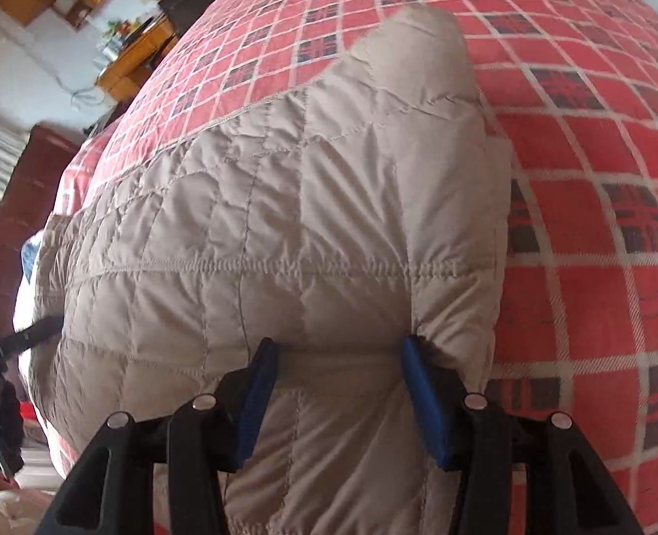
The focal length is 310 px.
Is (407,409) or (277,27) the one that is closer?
(407,409)

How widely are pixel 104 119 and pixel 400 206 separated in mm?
3274

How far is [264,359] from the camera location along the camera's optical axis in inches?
4.23

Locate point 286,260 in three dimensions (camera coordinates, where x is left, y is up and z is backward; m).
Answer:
(0.019, 0.003, -0.135)

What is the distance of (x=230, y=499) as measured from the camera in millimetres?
104

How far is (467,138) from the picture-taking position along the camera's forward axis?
0.363ft

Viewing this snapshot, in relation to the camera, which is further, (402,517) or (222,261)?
(222,261)

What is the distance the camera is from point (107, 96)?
209.2 centimetres

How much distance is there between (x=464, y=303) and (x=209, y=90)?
1.229 ft

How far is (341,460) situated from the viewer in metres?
0.102

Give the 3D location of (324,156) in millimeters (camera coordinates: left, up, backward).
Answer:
(3, 57, -150)

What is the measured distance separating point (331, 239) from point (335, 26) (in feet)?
0.954

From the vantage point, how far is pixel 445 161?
0.371ft

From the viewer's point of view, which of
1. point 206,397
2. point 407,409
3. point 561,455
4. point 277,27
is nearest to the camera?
point 561,455

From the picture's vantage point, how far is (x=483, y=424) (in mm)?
64

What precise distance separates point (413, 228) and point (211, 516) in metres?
0.116

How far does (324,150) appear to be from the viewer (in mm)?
151

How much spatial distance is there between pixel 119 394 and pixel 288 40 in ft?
1.275

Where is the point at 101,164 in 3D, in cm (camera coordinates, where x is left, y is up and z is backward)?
(42.0, 19.0, -41.7)

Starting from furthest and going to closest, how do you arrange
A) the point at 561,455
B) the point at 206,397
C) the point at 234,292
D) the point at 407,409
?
the point at 234,292 → the point at 407,409 → the point at 206,397 → the point at 561,455

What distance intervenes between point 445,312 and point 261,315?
7.8cm

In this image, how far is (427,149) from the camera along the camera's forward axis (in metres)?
0.120
